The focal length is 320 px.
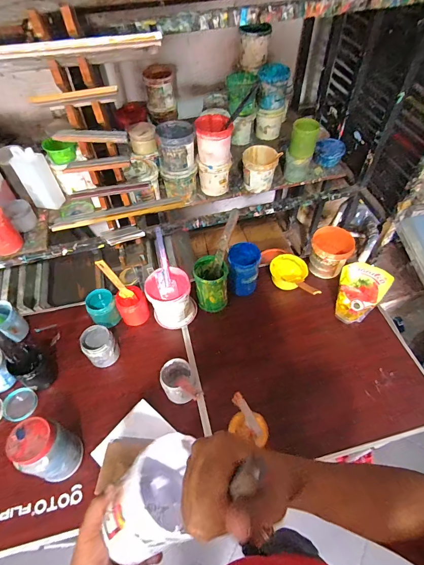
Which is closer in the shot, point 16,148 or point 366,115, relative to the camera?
point 16,148

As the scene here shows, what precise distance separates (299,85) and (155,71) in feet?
2.17

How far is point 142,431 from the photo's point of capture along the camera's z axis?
2.596 feet

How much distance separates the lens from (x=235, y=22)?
2.295ft

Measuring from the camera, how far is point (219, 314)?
978 mm

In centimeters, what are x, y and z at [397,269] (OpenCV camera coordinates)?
(102.7, -7.4, 178.4)

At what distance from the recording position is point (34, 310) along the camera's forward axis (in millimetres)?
1116

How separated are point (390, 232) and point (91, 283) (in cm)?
130.3

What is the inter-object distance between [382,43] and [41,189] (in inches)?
46.23

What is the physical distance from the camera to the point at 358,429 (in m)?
0.82

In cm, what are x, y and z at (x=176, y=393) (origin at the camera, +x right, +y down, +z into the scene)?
(-8.6, 26.8, 77.4)

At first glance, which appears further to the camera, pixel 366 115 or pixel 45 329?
pixel 366 115

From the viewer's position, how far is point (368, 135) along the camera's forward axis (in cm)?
114.6

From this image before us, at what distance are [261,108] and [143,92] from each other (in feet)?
1.71

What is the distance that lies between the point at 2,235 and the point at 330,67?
1311 millimetres

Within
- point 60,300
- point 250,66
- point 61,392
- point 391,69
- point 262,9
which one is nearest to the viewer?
point 262,9

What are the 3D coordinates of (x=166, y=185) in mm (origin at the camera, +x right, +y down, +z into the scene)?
(-156, -333, 1105)

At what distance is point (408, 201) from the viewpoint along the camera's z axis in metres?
1.00

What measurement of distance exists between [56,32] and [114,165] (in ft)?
0.89

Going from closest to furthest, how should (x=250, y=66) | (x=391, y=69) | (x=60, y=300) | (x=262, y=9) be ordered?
(x=262, y=9) < (x=391, y=69) < (x=250, y=66) < (x=60, y=300)

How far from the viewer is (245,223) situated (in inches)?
75.64

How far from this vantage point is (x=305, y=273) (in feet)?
3.26
